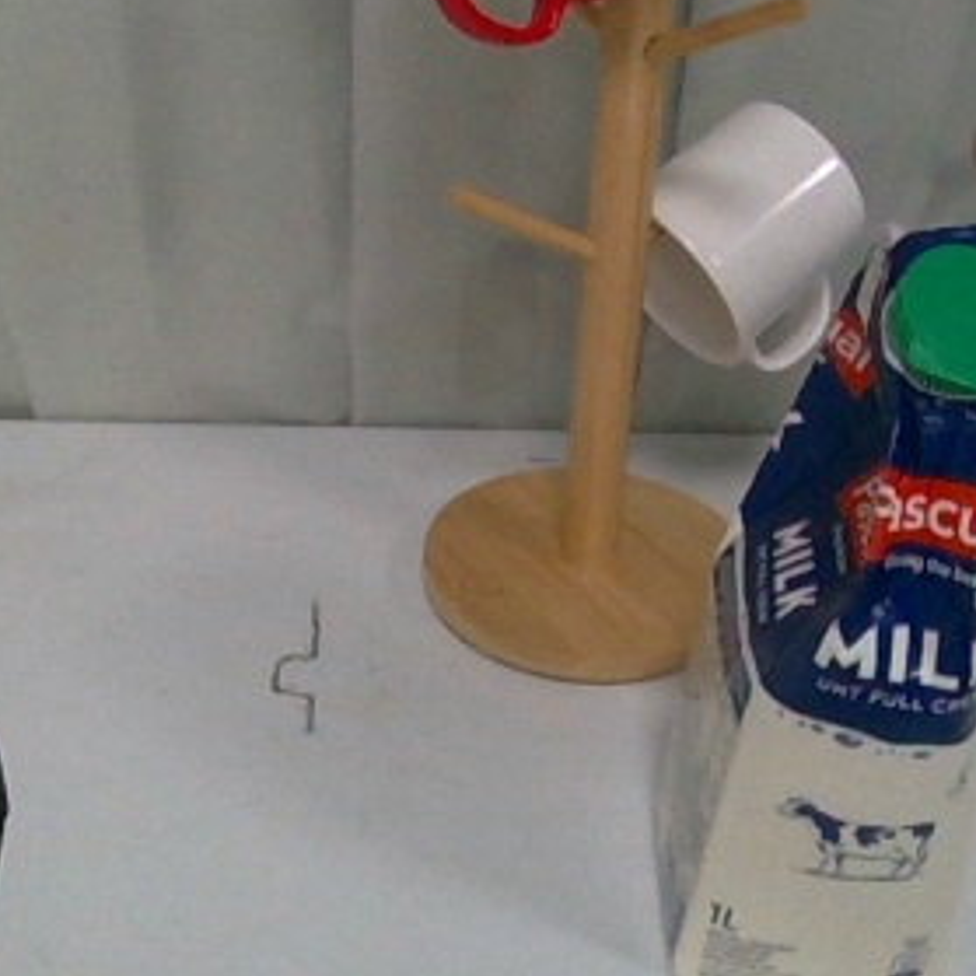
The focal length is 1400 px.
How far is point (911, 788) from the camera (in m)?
0.323
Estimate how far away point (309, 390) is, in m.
0.621
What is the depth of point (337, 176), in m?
0.551
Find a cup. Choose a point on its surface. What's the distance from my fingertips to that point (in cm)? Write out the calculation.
Where the fingertips would meet: at (542, 736), depth ≈ 10.2 cm
Cup: at (757, 208), depth ≈ 46.6 cm
Forward = object depth - fingertip depth = 46.6 - 10.2 = 36.4 cm
Right of the fingertips ≈ 10.4 cm
Down from the fingertips ≈ -9.9 cm
Total distance = sqrt(forward^2 + right^2 + down^2) = sqrt(36.4^2 + 10.4^2 + (-9.9)^2) = 39.1 cm
